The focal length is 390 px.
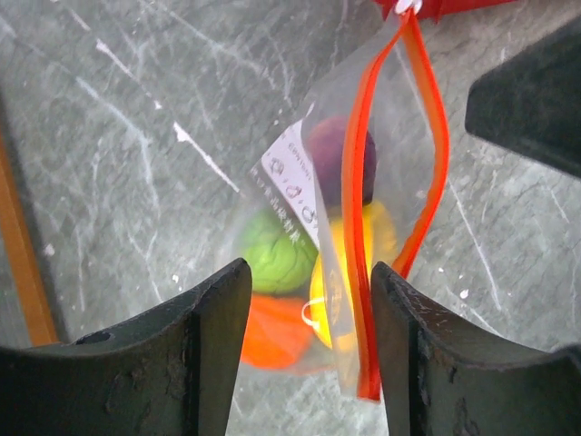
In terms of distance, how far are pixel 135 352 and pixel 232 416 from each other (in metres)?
0.345

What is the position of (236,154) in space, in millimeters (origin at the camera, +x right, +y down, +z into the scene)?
(-49, -58, 370)

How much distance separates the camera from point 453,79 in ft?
1.084

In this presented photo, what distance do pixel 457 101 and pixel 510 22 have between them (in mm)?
81

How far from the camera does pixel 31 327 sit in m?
0.384

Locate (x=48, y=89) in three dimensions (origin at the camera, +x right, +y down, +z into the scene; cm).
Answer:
(-23.9, -12.8, 40.9)

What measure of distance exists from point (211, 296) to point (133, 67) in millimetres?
355

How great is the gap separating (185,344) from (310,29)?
13.37 inches

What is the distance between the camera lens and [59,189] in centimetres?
40.6

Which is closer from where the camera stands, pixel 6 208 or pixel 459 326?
pixel 459 326

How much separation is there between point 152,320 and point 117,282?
0.332 metres

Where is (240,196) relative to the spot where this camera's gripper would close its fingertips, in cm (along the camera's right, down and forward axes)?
(-5.3, -3.8, 22.0)

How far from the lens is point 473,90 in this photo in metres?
0.078

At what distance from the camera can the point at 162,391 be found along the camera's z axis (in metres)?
0.073

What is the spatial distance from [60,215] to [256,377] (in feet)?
0.817

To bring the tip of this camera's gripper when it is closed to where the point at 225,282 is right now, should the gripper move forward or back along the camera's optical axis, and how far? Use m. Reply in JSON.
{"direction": "back", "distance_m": 0.032}

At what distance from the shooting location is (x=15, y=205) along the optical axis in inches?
15.36

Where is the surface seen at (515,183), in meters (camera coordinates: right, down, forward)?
(0.193, -0.029, 0.319)

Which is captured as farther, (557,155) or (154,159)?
(154,159)

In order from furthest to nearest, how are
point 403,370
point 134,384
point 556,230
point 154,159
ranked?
point 154,159 → point 556,230 → point 403,370 → point 134,384

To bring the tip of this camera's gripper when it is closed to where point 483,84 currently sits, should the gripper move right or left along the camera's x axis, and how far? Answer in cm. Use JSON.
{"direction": "right", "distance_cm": 3.2}

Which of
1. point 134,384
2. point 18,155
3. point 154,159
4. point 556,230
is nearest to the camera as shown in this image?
point 134,384

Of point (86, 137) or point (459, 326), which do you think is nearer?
point (459, 326)

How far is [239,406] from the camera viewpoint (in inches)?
14.48

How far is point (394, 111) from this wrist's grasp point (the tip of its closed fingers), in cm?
23.8

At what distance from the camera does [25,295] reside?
0.385 metres

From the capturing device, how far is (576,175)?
70 mm
